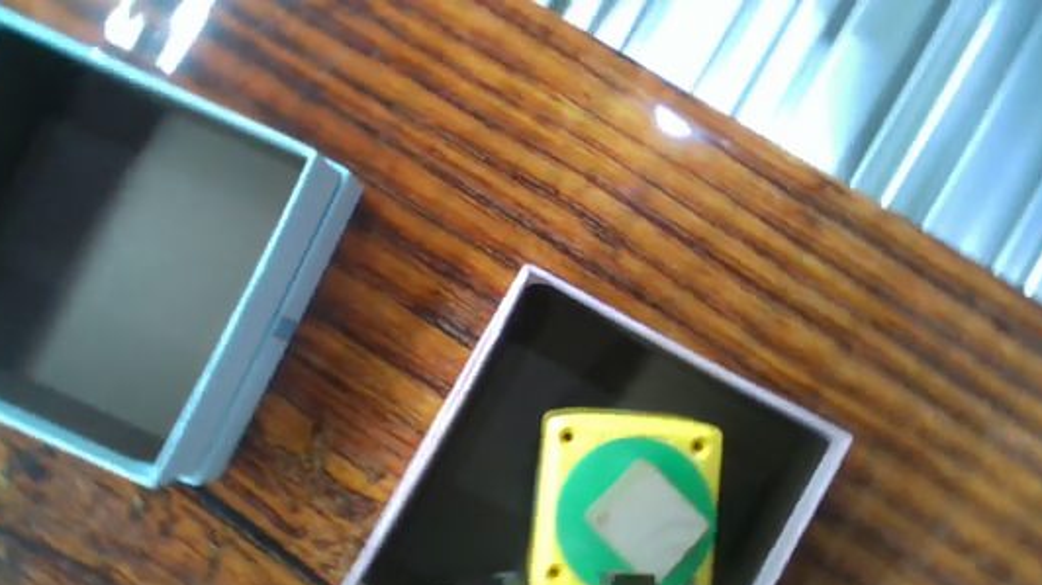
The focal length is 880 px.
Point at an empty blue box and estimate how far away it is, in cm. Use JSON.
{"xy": [236, 372], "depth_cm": 36.5}
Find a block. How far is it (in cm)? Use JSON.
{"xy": [625, 511], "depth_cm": 29.1}
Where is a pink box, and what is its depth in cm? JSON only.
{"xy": [431, 480], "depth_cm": 40.2}
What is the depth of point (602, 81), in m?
0.421
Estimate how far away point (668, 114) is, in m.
0.421
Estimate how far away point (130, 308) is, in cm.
40.6
